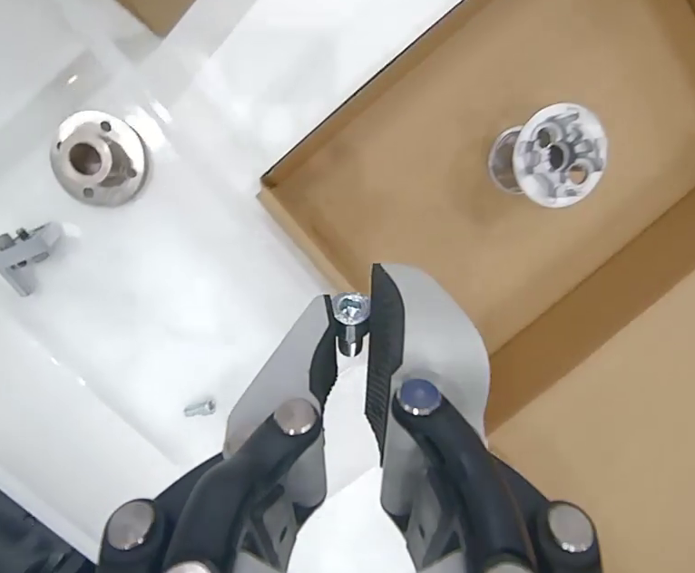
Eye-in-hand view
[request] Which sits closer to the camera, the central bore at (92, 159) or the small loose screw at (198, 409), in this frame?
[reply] central bore
